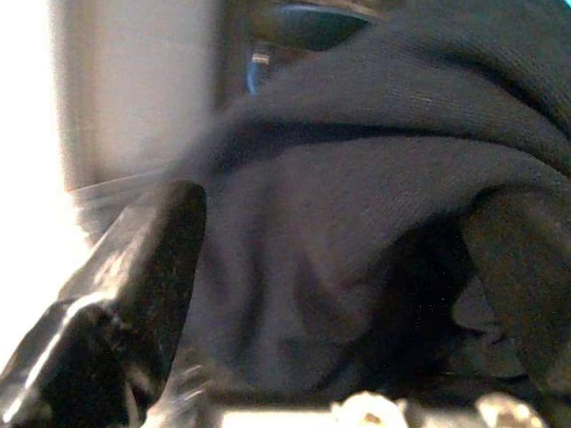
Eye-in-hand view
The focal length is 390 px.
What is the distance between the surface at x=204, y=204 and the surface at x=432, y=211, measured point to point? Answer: 54 millimeters
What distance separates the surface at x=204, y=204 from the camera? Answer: 97 millimeters
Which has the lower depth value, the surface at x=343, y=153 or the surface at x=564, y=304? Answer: the surface at x=564, y=304
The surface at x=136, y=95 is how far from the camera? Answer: 167 millimeters
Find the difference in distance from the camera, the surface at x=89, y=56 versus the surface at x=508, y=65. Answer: 67 millimeters
